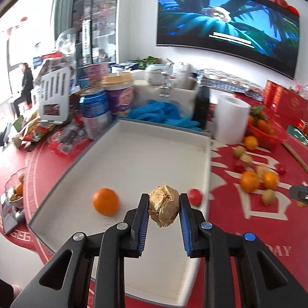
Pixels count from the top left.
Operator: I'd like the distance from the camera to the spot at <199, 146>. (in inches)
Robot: Roughly 11.6in.
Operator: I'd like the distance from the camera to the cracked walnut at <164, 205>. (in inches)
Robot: Roughly 3.8in.
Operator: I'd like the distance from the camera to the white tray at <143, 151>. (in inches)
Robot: Roughly 11.1in.
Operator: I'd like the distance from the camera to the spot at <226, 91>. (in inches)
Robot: Roughly 52.9in.
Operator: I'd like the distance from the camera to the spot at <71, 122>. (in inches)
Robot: Roughly 12.7in.
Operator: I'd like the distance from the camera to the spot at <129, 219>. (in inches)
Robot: Roughly 3.4in.
